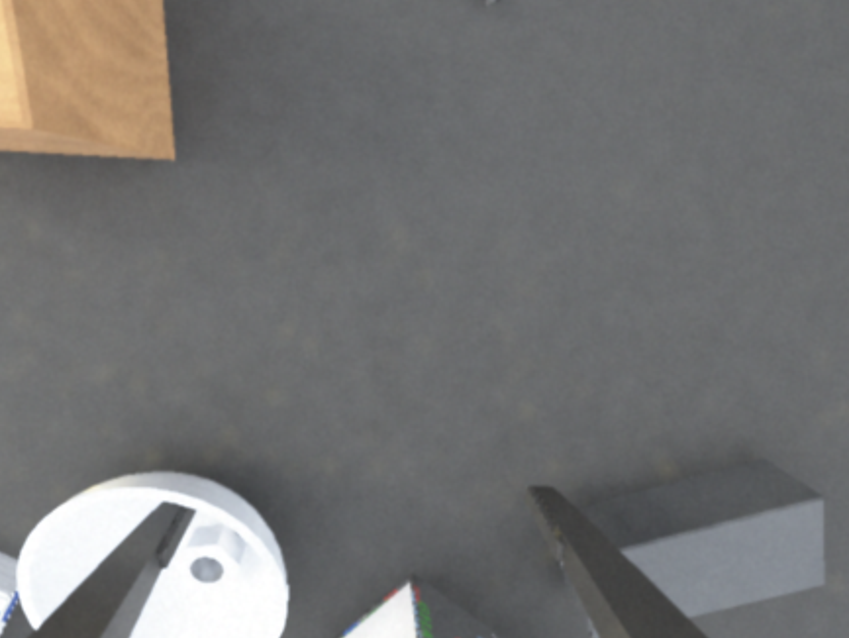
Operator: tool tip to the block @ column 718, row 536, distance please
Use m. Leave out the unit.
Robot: 0.114
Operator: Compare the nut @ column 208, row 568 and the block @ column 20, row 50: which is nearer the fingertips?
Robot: nut
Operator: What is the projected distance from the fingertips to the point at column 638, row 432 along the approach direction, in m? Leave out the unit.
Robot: 0.010
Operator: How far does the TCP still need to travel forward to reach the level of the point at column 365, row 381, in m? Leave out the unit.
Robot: 0.012
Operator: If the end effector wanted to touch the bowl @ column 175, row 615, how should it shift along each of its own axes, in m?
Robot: left 0.070 / down 0.053 / forward 0.000
